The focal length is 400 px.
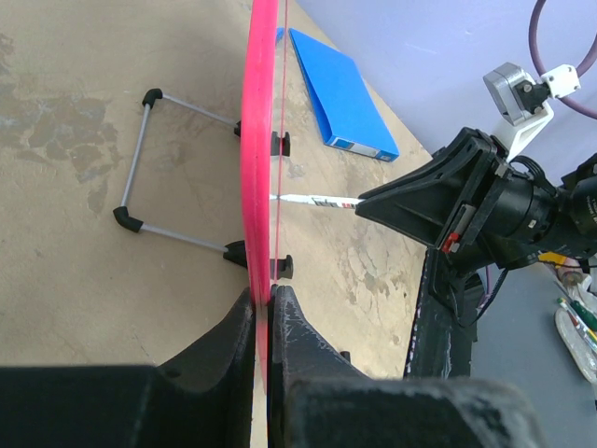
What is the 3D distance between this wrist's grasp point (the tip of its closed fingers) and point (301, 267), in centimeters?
29.0

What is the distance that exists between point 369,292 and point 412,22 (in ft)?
1.65

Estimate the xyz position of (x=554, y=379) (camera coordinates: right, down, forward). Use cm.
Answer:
(46.3, 28.1, 72.3)

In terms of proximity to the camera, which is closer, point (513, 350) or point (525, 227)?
point (525, 227)

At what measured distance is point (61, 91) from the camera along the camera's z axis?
33.8cm

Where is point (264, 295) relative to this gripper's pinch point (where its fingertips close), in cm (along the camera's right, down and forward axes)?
(-0.1, -0.4, -2.2)

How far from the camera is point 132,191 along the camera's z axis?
34.3 centimetres

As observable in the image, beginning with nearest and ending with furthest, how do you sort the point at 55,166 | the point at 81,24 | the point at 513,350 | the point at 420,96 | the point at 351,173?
the point at 55,166 → the point at 81,24 → the point at 351,173 → the point at 513,350 → the point at 420,96

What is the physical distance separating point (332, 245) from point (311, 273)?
0.06m

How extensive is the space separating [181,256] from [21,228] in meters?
0.12

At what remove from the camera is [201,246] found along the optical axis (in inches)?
14.34

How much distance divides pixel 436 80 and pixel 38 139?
0.68 m

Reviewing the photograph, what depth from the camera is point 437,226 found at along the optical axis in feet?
1.20

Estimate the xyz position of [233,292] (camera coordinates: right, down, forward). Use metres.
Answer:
(-0.060, 0.063, 0.366)

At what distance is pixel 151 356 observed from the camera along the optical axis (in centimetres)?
29.5

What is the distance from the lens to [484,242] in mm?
586

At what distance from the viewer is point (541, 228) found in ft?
1.13

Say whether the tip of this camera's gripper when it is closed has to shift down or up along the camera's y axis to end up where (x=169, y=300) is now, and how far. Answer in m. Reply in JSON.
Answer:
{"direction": "down", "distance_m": 0.035}

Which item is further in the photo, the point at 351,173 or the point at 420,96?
the point at 420,96

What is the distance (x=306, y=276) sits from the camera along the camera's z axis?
0.44m

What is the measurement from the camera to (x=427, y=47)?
72.6cm

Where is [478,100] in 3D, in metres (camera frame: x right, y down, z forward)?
(0.336, -0.231, 0.754)

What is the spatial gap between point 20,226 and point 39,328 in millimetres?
73

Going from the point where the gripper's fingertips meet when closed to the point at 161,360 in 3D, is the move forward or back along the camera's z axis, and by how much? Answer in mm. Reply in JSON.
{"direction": "forward", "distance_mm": 150}

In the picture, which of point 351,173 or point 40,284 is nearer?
point 40,284

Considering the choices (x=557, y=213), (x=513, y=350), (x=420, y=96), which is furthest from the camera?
(x=420, y=96)

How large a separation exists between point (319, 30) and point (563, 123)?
47.7 centimetres
